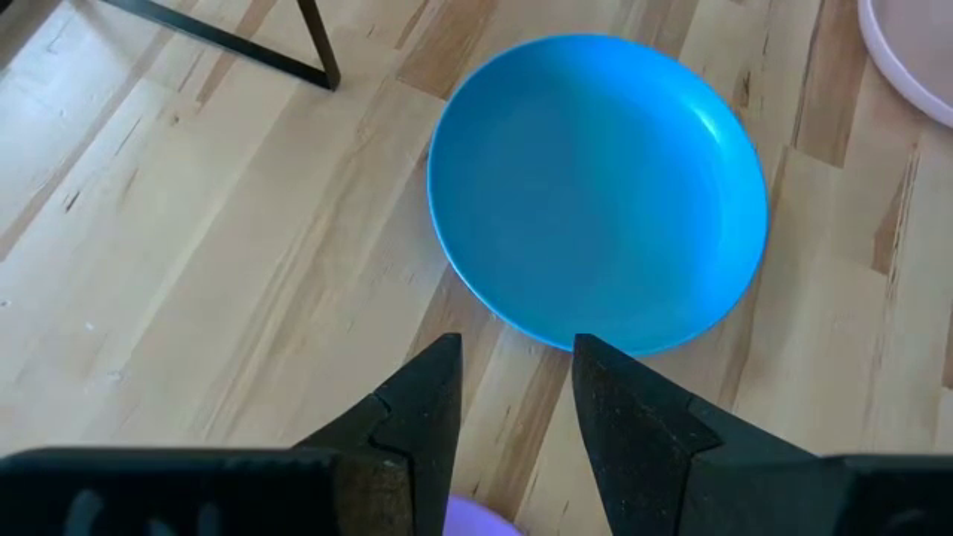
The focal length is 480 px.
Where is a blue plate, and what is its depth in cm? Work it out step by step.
Pixel: (597, 192)
Edge pixels: (429, 179), (767, 207)
Size in pixels = sqrt((767 - 429)**2 + (207 - 179)**2) = 339 px
Real size ~ 19.8 cm
Distance from the camera = focal length * real size / size in pixels = 480 * 19.8 / 339 = 28.0 cm
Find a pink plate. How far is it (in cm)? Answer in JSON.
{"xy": [904, 24], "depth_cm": 37.1}
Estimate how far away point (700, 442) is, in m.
0.061
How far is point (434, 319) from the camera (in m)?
0.276
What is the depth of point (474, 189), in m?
0.289
